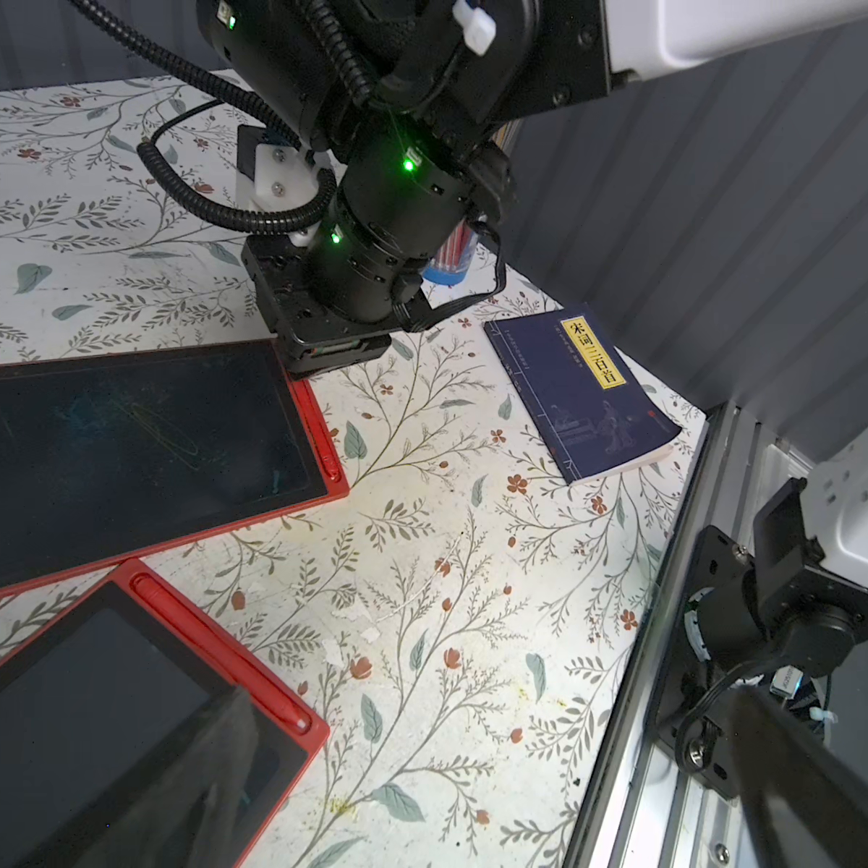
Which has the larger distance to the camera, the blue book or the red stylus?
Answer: the blue book
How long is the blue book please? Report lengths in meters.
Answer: approximately 0.187 m
